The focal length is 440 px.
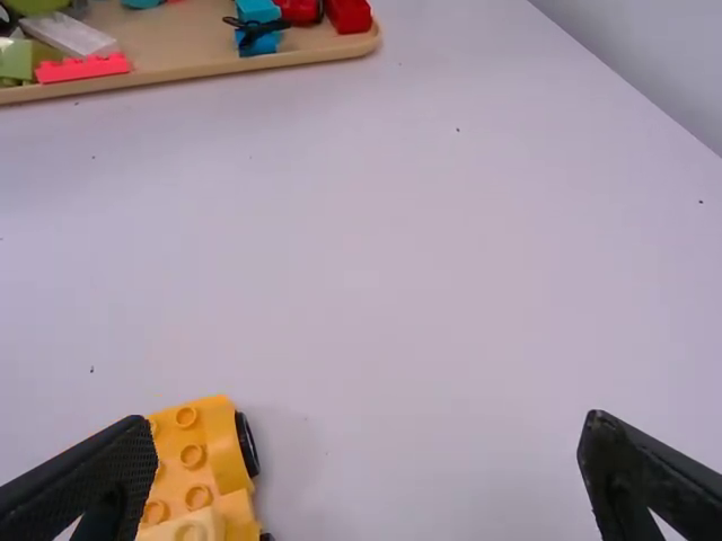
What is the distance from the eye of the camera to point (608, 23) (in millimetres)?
422

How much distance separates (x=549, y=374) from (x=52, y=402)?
240 mm

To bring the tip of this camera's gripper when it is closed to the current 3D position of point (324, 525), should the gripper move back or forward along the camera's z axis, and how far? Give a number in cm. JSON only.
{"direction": "forward", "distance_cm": 8.4}

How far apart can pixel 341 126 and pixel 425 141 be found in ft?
0.215

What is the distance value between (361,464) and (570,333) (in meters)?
0.130

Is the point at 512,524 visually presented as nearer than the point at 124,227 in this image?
Yes

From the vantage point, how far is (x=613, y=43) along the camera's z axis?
0.421 m

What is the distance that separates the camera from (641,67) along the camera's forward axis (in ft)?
1.313

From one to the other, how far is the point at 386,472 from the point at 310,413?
0.142 feet

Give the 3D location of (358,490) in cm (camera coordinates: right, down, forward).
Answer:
(-0.2, 9.1, 18.7)

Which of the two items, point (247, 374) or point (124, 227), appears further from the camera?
point (124, 227)

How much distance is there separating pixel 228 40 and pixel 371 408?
0.368 meters

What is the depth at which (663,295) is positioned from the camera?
252 millimetres

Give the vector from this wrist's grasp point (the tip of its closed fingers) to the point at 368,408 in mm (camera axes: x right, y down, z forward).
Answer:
(2, 28, 114)

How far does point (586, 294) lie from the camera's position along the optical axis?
251 mm

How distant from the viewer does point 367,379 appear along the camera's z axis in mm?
217

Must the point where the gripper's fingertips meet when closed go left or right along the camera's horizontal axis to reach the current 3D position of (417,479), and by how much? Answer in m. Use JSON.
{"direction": "right", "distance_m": 0.023}

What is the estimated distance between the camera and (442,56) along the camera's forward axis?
1.335 ft

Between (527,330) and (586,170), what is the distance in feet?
0.495

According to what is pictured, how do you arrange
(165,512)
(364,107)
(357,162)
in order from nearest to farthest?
(165,512) < (357,162) < (364,107)

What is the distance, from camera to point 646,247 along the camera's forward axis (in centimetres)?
27.3

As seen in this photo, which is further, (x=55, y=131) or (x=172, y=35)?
(x=172, y=35)

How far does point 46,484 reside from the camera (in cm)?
6.5

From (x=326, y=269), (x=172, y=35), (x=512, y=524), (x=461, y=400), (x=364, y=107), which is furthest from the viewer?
(x=172, y=35)

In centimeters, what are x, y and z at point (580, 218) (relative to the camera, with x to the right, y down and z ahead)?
(14.2, -3.8, 28.7)

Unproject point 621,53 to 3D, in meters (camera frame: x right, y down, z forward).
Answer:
(0.246, -0.211, 0.416)

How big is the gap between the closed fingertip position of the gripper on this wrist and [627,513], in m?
0.051
